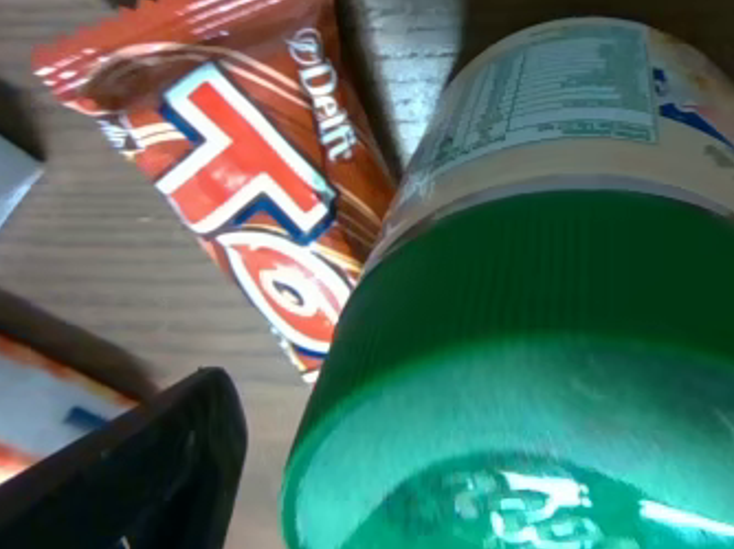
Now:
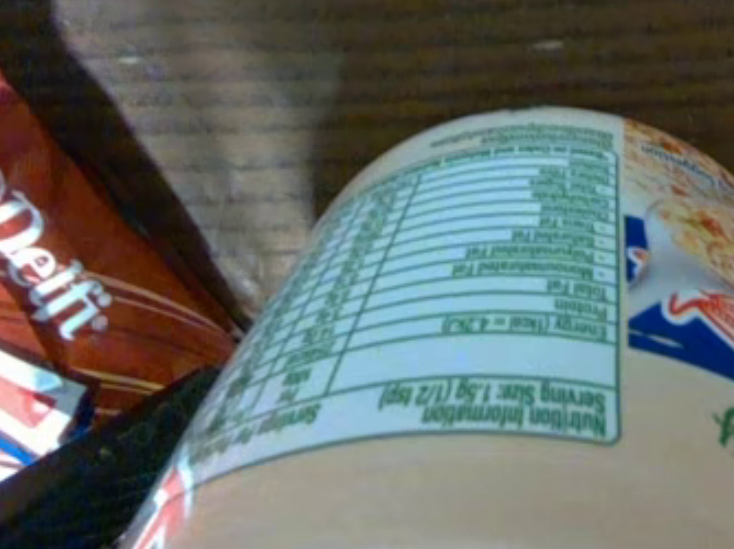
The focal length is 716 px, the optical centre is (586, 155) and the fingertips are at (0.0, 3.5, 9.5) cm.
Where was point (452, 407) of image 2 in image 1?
[576, 130]
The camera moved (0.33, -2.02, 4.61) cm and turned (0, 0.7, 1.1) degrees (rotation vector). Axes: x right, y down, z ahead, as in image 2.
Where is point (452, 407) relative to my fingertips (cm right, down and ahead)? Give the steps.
Same point in image 1: (576, 130)
Lens distortion: small
Without the rotation = (576, 130) rotated by (0, -0.7, -1.1) degrees = (567, 130)
Parallax in y = 130 - 407 = -277 px
Pixels from centre = 130 - 155 = -25 px
Depth = (focal length · move down - pixels from centre · move ahead) / parallax = (716 · (-2.02) - (-25) · 4.61) / (-277) = (-1446.32 - (-115.25)) / (-277) = -1331.07 / (-277) = 4.8 cm
Right of the camera = (x - centre x) · depth / focal length = (452 - 586) · 4.8 / 716 = -0.9 cm
Down from the camera = (y - centre y) · depth / focal length = (407 - 155) · 4.8 / 716 = 1.7 cm
From the fingertips = (right, down, depth) - fingertips = (-0.9, 1.7, 4.8) - (0.0, 3.5, 9.5) = (-0.9, -1.8, -4.7) cm
Between the fingers? no
